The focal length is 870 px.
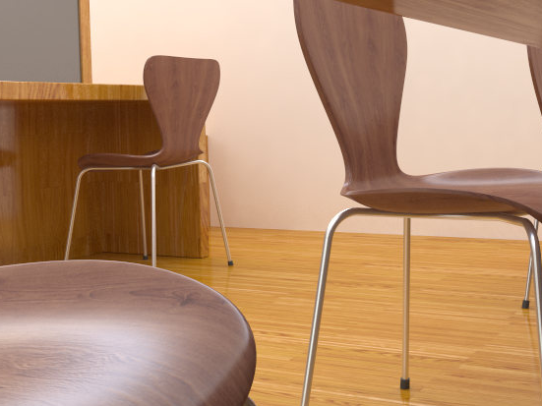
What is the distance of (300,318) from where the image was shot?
7.09ft

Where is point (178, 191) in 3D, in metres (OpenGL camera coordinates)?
(-0.33, 0.04, -3.13)

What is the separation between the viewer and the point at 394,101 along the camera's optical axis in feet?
4.73

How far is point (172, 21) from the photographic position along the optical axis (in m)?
4.01

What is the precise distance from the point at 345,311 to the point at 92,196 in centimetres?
140

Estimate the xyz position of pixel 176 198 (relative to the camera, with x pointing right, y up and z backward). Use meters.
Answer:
(-0.34, 0.02, -3.14)

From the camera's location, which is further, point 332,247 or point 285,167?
point 285,167

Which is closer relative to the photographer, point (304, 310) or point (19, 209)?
point (304, 310)

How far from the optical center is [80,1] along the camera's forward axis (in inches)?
128

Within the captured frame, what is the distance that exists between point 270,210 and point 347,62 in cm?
254

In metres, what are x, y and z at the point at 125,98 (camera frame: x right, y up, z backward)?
(-0.45, 0.33, -2.73)

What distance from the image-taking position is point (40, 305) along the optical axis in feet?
1.94

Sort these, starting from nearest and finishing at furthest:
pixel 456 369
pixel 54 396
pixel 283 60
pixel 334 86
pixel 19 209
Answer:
pixel 54 396 → pixel 334 86 → pixel 456 369 → pixel 19 209 → pixel 283 60

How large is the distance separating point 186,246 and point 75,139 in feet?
1.85

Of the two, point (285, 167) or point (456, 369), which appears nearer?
point (456, 369)

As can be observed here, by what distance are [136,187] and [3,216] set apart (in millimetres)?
503

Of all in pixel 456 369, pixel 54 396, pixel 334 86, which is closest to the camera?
pixel 54 396

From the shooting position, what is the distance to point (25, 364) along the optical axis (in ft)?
1.61

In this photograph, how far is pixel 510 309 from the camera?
7.11 ft

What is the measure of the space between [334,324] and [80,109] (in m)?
1.55

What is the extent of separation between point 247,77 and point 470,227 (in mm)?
1188

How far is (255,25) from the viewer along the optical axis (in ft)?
12.4

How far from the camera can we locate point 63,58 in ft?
10.5
